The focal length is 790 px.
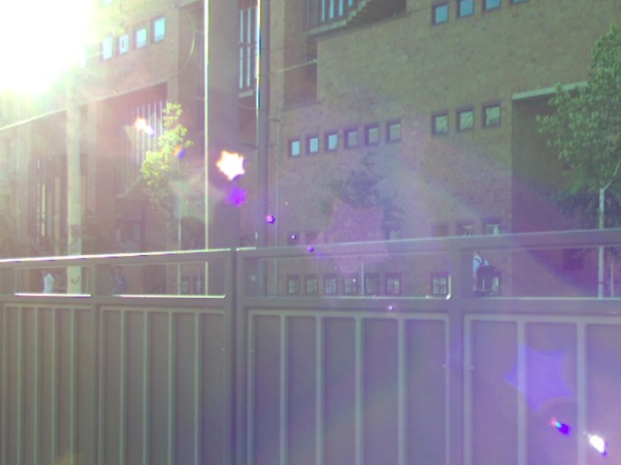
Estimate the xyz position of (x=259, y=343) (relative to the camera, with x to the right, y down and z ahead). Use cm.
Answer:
(-104, 226, 1651)

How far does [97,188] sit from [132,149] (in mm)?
3425

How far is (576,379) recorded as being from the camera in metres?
11.6

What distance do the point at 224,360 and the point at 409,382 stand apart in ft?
17.8

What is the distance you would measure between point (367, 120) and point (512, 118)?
7.10m

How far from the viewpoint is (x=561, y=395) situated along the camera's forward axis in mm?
9967

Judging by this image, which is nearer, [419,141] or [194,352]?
[194,352]

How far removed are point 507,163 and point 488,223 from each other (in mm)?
29203

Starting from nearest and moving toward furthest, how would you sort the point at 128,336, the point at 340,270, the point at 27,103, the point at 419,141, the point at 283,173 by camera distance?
1. the point at 128,336
2. the point at 419,141
3. the point at 340,270
4. the point at 283,173
5. the point at 27,103

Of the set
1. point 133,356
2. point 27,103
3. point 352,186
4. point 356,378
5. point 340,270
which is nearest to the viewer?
point 356,378

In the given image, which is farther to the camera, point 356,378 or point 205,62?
point 356,378

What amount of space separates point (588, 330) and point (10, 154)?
166 ft

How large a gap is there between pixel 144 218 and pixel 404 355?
4056cm

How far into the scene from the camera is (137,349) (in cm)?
1872

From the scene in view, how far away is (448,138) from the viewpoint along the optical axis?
104ft

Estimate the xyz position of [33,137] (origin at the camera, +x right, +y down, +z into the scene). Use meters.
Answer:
(-19.15, -6.38, 56.30)

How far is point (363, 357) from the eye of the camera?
573 inches

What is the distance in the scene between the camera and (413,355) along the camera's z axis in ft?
45.2

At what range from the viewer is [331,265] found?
35.7 m

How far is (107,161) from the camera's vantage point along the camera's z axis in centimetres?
5078

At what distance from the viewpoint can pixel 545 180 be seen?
31.4 metres

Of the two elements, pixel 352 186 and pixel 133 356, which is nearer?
pixel 133 356

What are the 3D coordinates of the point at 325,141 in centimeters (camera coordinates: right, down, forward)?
(74, -406, 3655)
